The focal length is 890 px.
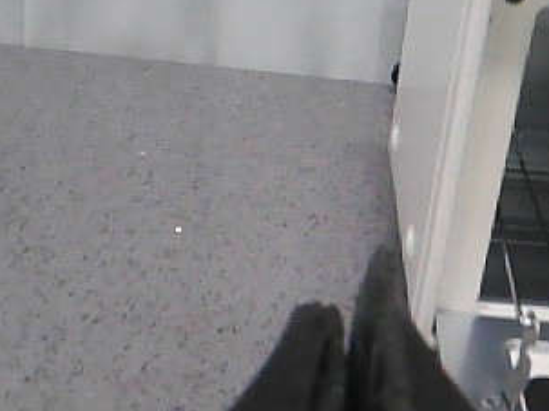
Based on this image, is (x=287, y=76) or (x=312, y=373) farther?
(x=287, y=76)

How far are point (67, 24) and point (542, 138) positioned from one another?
1.365 ft

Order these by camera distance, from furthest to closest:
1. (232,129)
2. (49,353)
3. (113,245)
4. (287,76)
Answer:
(287,76) > (232,129) > (113,245) > (49,353)

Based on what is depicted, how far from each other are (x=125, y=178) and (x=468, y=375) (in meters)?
0.290

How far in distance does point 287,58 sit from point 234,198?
0.235m

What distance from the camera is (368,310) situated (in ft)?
0.388

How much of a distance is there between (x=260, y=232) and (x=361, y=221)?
0.064 metres

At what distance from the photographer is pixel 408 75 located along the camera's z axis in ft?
1.617

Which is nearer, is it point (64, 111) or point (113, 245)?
point (113, 245)

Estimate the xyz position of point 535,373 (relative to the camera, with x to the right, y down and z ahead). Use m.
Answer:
(0.108, 0.070, 0.364)

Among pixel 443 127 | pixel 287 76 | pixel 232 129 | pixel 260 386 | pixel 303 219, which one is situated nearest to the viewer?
pixel 260 386

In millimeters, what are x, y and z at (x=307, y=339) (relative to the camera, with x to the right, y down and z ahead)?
(4, 16, 109)

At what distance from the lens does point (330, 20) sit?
739 millimetres

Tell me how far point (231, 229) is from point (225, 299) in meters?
0.073

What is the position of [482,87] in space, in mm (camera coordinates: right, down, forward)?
(80, -45, 335)

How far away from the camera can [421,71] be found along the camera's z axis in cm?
43.8

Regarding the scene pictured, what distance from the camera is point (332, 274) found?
0.490 metres

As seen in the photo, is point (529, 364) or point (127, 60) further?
point (127, 60)

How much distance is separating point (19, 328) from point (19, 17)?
39.3 centimetres

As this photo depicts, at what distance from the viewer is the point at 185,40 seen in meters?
0.755

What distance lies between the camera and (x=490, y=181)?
1.171 ft

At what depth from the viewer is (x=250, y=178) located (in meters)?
0.584

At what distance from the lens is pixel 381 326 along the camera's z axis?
0.110 metres
